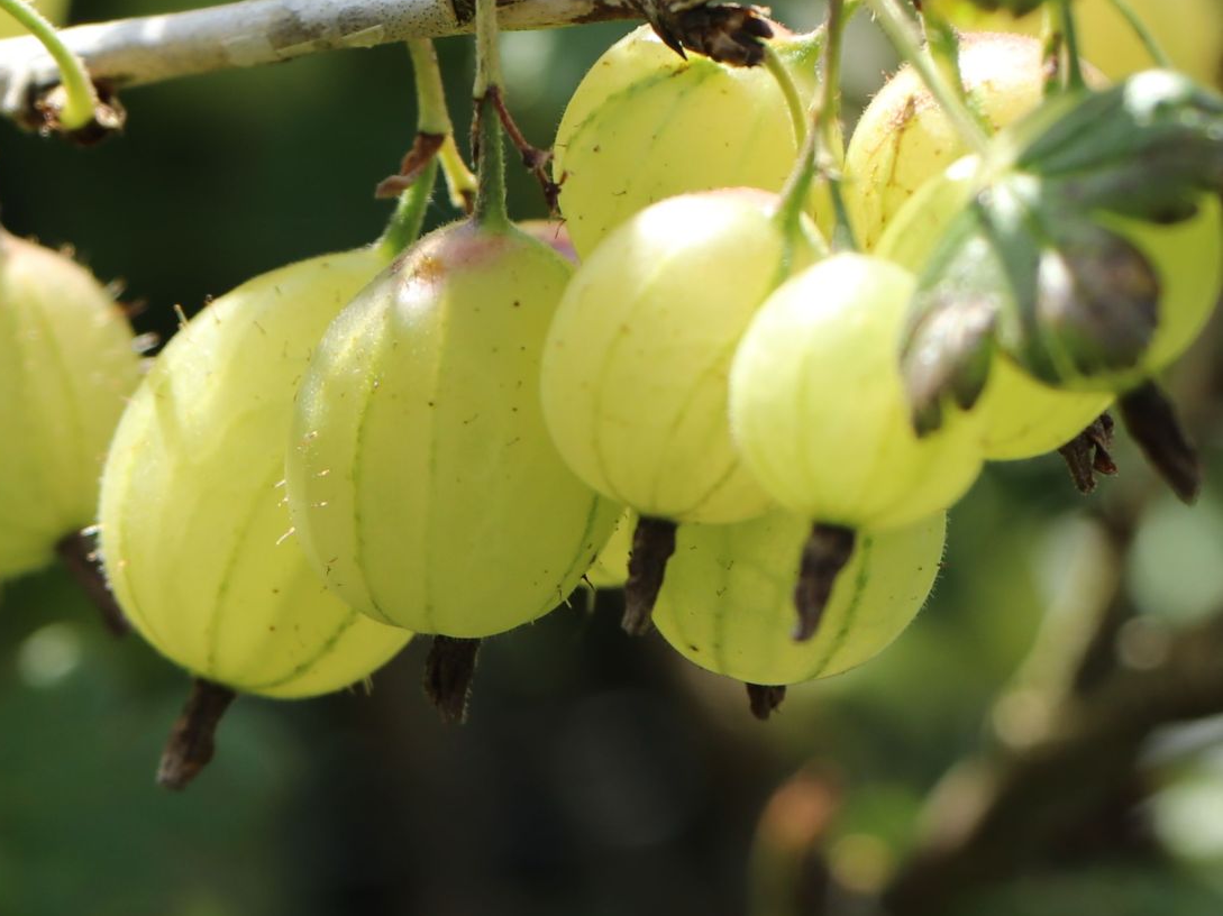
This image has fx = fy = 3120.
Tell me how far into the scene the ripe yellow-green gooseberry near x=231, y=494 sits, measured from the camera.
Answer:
It's roughly 155 millimetres from the lens.
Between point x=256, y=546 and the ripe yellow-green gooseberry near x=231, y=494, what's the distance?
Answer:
Roughly 3 millimetres.
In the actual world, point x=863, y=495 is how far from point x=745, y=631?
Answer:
About 14 millimetres.
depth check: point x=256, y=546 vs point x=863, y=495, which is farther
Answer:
Farther: point x=256, y=546
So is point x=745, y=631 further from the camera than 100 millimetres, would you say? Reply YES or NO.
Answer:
YES
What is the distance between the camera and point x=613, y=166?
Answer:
Point x=613, y=166 sits about 157 millimetres away.
